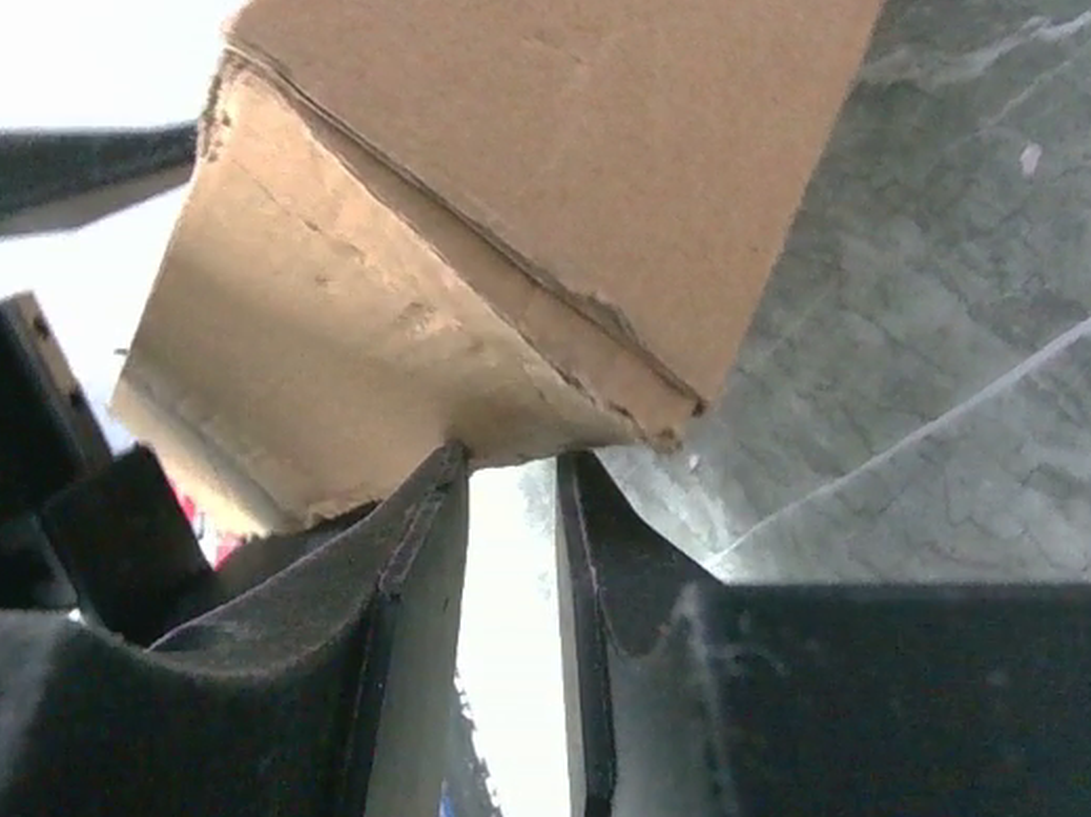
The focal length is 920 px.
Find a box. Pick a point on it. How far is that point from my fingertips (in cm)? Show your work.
Where the fingertips would meet: pixel (515, 463), depth ≈ 14.9 cm
Box: pixel (537, 70), depth ≈ 11.0 cm
Forward = object depth - fingertip depth = 11.0 - 14.9 = -3.9 cm
Right of the fingertips ≈ 0.4 cm
Down from the fingertips ≈ -5.2 cm
Total distance = sqrt(forward^2 + right^2 + down^2) = sqrt((-3.9)^2 + 0.4^2 + (-5.2)^2) = 6.5 cm
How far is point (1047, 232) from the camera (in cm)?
17.0
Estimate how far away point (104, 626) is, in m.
0.196
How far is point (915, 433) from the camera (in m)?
0.198
